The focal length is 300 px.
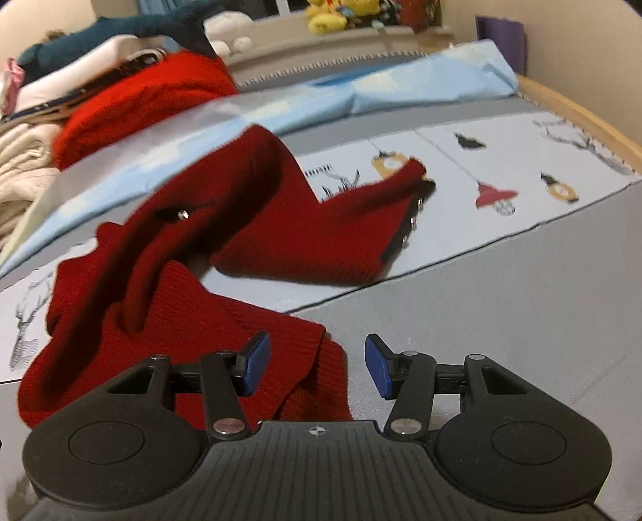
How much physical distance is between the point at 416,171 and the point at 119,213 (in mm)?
593

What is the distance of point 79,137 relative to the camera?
1.826 feet

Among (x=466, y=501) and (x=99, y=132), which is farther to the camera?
(x=99, y=132)

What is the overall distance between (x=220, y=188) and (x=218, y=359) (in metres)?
0.28

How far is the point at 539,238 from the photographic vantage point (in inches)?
11.44

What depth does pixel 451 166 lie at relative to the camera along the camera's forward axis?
412 mm

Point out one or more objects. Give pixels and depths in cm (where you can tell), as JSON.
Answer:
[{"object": "garment", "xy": [193, 281]}, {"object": "bright red knit", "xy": [133, 100], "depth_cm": 55.4}, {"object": "light blue sheet", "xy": [361, 92], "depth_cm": 58.6}]

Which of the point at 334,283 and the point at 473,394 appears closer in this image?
the point at 473,394

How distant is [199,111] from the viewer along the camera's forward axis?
0.64 meters

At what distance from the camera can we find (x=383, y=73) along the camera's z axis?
680mm

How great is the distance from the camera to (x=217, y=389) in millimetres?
72

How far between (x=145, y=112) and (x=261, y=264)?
609mm

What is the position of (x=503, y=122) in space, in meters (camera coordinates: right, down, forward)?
(0.394, -0.313, 0.496)

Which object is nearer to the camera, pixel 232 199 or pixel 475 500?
pixel 475 500

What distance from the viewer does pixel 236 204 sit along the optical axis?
338 mm

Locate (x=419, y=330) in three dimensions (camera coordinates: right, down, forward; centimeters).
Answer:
(9.0, 5.5, 25.5)

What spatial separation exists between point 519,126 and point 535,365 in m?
0.52

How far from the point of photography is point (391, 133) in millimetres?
516
